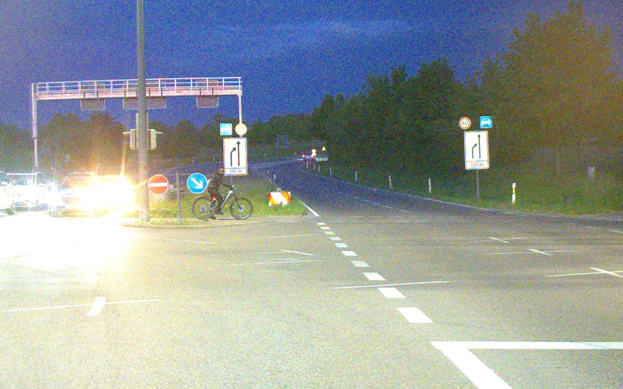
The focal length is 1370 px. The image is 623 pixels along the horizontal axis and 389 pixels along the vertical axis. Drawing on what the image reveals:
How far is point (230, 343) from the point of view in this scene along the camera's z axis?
1238 centimetres

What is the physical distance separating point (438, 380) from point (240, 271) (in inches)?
467

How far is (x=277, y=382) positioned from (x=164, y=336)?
3076 mm

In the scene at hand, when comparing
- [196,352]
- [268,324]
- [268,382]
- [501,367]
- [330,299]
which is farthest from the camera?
[330,299]

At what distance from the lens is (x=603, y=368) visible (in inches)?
434

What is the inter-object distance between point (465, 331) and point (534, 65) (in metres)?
59.3

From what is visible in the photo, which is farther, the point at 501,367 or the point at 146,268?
the point at 146,268

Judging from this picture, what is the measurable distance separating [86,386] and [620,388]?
12.7 feet

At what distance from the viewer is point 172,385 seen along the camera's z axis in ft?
33.0

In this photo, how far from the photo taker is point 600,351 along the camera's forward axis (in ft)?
39.4

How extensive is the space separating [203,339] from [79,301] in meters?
4.31

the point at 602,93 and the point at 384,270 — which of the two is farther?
the point at 602,93

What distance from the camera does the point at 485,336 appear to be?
13096 millimetres

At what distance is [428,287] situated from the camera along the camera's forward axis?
61.5 feet

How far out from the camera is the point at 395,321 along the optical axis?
567 inches

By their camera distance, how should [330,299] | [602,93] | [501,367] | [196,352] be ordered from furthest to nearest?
[602,93] → [330,299] → [196,352] → [501,367]

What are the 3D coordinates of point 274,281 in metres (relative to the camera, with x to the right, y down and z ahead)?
(-0.55, 1.27, 20.00)

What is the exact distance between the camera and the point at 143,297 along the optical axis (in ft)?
56.4

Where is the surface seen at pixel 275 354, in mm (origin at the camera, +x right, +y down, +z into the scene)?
(-307, 1354, 11591)

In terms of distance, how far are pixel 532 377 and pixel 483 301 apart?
21.1ft

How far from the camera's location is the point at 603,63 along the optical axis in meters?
68.8

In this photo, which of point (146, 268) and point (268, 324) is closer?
point (268, 324)

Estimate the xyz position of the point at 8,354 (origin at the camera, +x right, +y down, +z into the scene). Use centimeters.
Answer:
(-258, 136, 1161)
